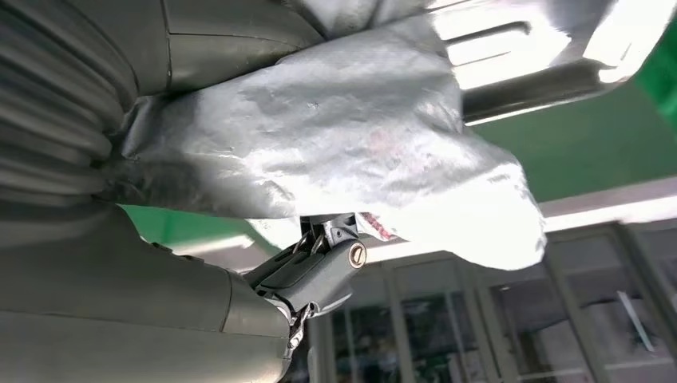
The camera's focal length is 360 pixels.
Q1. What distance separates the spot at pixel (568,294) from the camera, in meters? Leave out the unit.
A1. 1.71

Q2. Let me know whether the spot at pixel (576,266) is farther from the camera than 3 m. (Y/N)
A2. N.

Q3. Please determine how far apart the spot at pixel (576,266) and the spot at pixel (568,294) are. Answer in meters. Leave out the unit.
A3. 0.14

